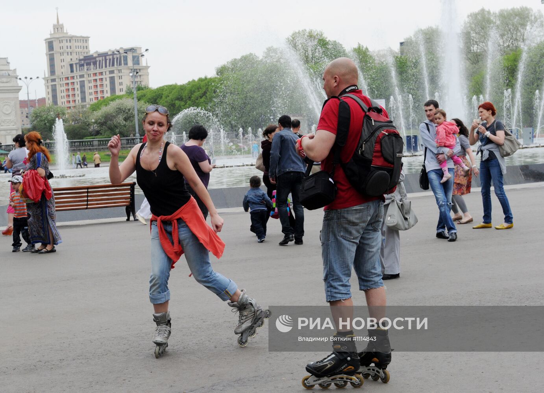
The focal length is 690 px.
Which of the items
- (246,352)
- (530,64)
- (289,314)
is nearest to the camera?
(246,352)

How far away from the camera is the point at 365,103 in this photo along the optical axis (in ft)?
13.4

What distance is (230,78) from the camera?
73688mm

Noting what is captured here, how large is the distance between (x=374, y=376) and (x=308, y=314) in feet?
5.54

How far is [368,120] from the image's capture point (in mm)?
3998

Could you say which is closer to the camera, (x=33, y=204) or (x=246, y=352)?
(x=246, y=352)

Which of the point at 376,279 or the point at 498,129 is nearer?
the point at 376,279

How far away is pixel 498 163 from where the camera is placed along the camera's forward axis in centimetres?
1015

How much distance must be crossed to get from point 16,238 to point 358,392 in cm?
815

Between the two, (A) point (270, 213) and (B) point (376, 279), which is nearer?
(B) point (376, 279)

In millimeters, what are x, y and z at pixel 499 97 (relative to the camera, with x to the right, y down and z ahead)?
(20099, -8773, 61125)

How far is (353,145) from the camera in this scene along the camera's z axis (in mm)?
3990

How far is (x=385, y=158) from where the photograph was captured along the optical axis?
4.00 metres

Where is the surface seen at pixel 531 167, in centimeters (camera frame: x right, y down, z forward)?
(667, -75, 1783)

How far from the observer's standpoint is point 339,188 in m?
4.05

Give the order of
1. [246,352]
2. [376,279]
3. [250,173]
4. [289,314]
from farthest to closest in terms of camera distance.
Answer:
[250,173]
[289,314]
[246,352]
[376,279]

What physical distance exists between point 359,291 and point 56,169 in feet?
146

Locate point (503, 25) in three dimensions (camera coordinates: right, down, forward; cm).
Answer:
(2218, -1638, 6631)

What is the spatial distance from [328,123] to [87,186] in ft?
35.7

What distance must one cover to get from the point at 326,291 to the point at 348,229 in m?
0.41

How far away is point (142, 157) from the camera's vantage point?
5008 millimetres

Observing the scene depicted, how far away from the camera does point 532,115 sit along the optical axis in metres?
58.6

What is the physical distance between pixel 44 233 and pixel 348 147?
24.4 feet
